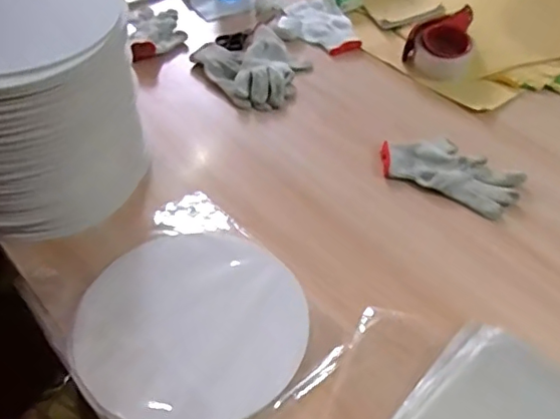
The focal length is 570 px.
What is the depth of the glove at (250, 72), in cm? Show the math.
Edge pixels: (211, 43), (277, 108)
Actual size ≈ 15.5 cm
Apparent size = √((277 - 211)² + (108 - 43)²) = 93 px
Distance from the camera = focal length · actual size / apparent size = 570 · 15.5 / 93 = 95.0 cm
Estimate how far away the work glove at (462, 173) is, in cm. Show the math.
Edge pixels: (382, 144), (517, 199)
Actual size ≈ 20.4 cm
Apparent size = √((517 - 382)² + (199 - 144)²) = 146 px
Distance from the camera = focal length · actual size / apparent size = 570 · 20.4 / 146 = 79.6 cm
